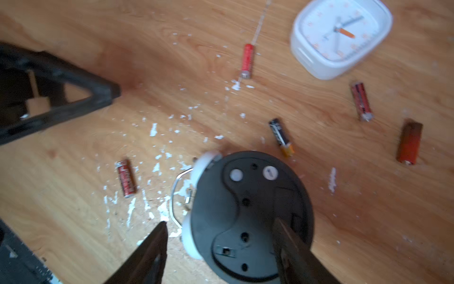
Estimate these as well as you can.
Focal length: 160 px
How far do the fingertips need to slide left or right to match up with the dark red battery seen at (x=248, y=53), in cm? Right by 3.7 centimetres.
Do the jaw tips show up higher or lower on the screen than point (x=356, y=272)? Higher.
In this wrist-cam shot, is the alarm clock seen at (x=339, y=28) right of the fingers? Yes.
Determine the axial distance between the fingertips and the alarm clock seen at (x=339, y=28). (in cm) 17.3 centimetres.
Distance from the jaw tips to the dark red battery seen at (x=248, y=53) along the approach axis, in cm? 19.9 centimetres.
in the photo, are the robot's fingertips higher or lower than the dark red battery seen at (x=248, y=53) Lower.
